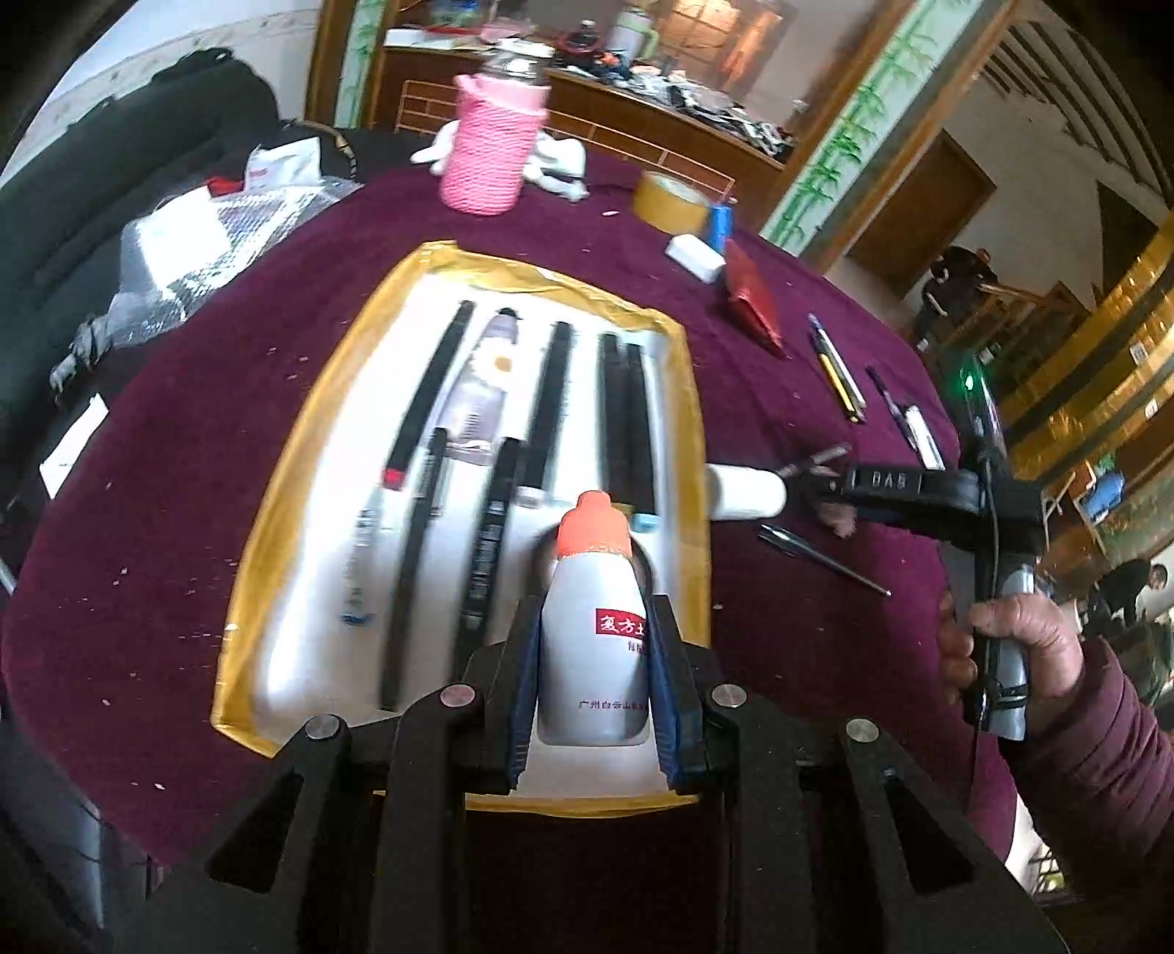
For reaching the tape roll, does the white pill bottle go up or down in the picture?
up
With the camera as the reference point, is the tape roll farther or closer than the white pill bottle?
farther
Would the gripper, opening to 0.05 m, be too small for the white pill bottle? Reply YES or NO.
NO
